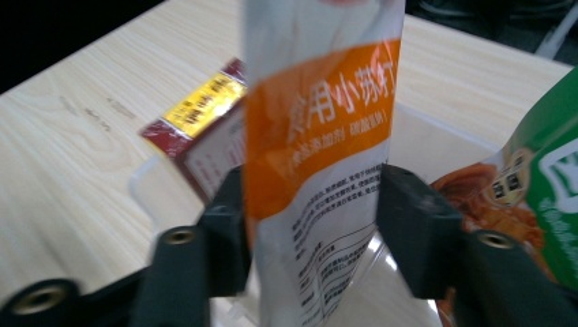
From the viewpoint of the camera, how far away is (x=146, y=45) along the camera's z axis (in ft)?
1.244

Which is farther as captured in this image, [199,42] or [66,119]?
[199,42]

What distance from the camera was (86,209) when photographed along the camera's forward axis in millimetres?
254

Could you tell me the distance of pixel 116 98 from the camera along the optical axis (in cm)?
32.8

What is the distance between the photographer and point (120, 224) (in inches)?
9.58

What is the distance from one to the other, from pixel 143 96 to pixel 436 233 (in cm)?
33.6

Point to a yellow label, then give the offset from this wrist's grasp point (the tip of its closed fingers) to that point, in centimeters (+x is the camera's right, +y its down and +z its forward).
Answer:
(205, 116), offset (-4.5, -2.9, 1.6)

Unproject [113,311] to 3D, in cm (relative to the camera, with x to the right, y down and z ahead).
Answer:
(-3.7, 3.1, 6.2)

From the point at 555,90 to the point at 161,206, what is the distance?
25.5cm

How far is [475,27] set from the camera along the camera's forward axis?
52.52 inches

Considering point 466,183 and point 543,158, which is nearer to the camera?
point 543,158

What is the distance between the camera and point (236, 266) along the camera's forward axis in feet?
0.238

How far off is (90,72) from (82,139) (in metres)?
0.109

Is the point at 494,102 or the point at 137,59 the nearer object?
the point at 494,102

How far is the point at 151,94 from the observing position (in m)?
0.326

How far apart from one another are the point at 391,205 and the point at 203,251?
2.13 inches

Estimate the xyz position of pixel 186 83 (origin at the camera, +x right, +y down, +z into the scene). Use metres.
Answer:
(-0.114, -0.090, 0.330)

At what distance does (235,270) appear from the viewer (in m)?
0.073
